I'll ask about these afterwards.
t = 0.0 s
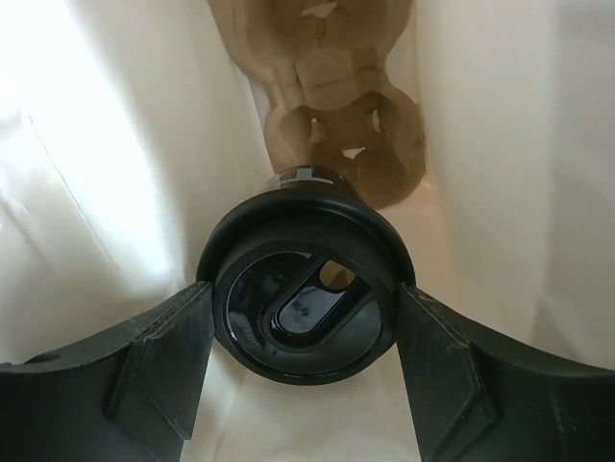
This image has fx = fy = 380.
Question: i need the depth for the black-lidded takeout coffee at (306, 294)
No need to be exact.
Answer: I'd say 139 millimetres.

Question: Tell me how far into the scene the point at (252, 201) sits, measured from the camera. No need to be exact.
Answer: About 136 millimetres.

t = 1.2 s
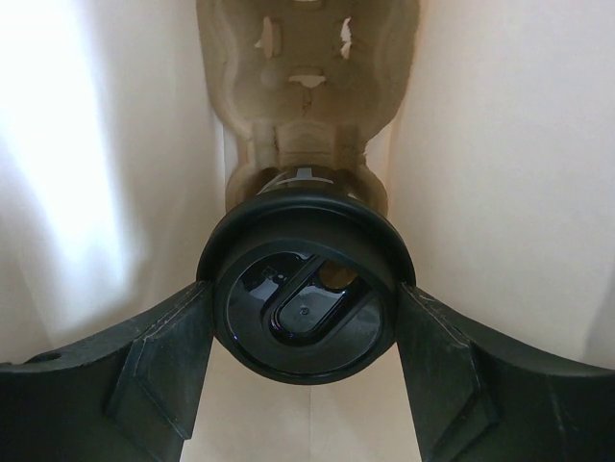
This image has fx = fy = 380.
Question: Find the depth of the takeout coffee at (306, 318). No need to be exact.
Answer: Roughly 142 millimetres.

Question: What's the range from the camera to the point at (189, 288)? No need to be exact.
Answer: Close to 135 millimetres.

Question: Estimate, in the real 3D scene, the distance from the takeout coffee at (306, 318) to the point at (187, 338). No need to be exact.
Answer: Just about 45 millimetres.

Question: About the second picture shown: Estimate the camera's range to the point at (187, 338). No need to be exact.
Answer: That's 115 millimetres.

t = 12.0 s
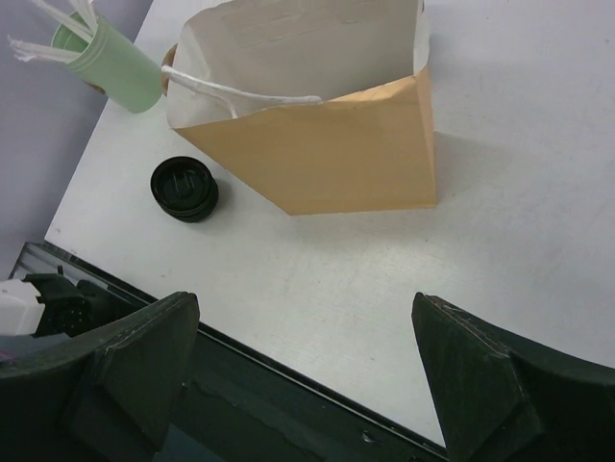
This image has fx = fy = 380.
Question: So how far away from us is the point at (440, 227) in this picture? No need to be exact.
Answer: It's roughly 483 millimetres from the lens.

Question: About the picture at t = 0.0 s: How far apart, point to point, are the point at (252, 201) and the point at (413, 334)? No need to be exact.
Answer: The distance is about 71 millimetres.

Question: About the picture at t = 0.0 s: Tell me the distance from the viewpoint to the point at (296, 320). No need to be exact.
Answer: The camera is 144 millimetres from the point at (296, 320).

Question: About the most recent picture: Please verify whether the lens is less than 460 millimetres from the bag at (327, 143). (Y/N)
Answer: Y.

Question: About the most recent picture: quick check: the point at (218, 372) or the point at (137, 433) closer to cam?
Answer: The point at (137, 433), by the look of it.

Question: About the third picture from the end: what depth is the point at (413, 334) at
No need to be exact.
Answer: It's 122 millimetres away.

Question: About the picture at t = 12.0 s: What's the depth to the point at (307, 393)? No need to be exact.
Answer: Maybe 494 millimetres.

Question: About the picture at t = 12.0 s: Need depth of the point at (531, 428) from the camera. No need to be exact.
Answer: 68 millimetres from the camera.

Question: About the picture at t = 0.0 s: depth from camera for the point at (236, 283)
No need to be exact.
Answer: It's 135 millimetres away.

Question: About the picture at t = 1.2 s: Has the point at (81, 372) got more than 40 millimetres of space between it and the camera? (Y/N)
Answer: Y.

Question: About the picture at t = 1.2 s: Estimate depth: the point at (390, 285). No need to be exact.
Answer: Approximately 132 millimetres.

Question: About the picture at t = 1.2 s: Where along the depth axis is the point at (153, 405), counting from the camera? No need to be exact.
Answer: Close to 90 millimetres.

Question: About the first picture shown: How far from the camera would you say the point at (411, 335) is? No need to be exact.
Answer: I'd say 125 millimetres.

